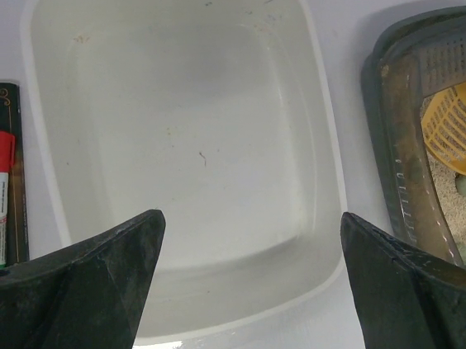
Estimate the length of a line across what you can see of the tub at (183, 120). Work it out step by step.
Actual size ≈ 27.5 cm
Edge pixels: (53, 172), (332, 118)
Apparent size = sqrt((332 - 53)^2 + (172 - 118)^2) = 284 px
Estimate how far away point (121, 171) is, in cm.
36.3
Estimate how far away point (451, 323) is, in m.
0.07
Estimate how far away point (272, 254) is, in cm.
40.9
